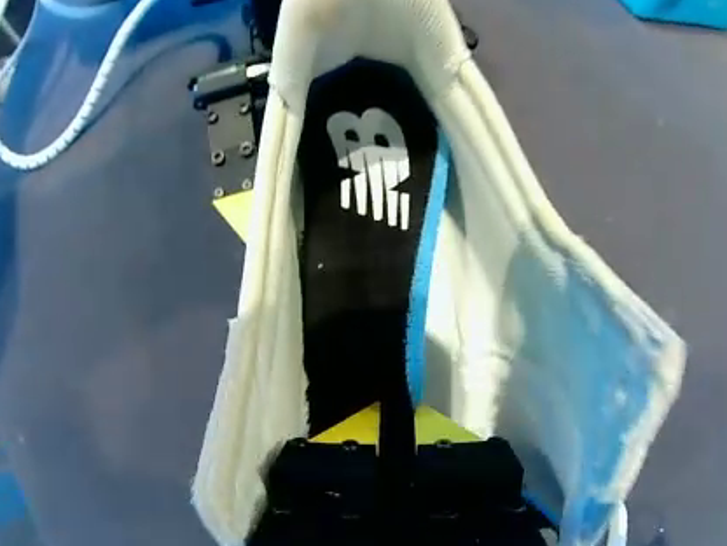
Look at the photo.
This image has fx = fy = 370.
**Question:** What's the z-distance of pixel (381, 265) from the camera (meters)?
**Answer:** 0.14 m.

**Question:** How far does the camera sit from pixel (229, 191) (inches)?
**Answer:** 5 in.

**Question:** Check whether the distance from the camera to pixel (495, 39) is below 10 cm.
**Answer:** No.

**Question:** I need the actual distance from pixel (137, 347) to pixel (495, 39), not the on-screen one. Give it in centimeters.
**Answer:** 29 cm.

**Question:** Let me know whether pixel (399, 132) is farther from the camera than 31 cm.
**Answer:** No.

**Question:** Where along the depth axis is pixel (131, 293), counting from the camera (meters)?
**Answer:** 0.17 m.

